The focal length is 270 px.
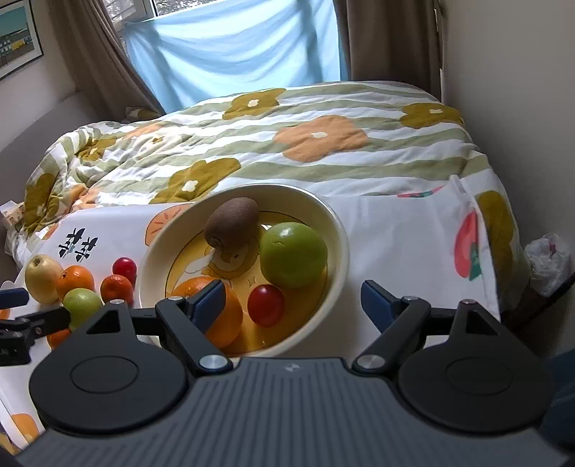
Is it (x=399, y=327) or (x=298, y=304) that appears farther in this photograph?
(x=298, y=304)

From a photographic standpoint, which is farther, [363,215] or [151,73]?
[151,73]

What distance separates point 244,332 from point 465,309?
0.170 metres

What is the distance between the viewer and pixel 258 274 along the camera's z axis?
0.803ft

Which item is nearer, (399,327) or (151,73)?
(399,327)

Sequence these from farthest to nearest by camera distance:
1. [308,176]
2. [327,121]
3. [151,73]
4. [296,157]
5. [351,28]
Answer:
[151,73] > [351,28] > [327,121] > [296,157] > [308,176]

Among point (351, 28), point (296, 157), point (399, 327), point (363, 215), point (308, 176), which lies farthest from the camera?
point (351, 28)

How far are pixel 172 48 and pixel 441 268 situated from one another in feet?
5.822

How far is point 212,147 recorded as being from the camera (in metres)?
0.891

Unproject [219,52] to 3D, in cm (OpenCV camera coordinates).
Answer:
(-42.8, -99.7, 131.1)

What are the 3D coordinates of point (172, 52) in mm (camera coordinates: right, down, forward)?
(-739, -1056, 1299)

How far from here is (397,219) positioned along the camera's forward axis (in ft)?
0.880

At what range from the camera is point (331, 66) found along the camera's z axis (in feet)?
4.376

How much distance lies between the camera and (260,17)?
1.153 meters

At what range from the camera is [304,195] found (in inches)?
10.63

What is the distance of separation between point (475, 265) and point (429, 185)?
42.6 cm

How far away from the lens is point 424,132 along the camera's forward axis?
695mm

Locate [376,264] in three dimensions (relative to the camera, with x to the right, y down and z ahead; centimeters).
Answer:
(7.8, 3.9, 23.6)

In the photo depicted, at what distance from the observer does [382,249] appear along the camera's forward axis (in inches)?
9.72

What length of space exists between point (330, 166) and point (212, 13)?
126.8 cm

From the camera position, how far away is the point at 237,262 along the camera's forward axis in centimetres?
26.1

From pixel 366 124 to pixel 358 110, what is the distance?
4.30 inches

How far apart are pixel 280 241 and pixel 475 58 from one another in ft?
3.467
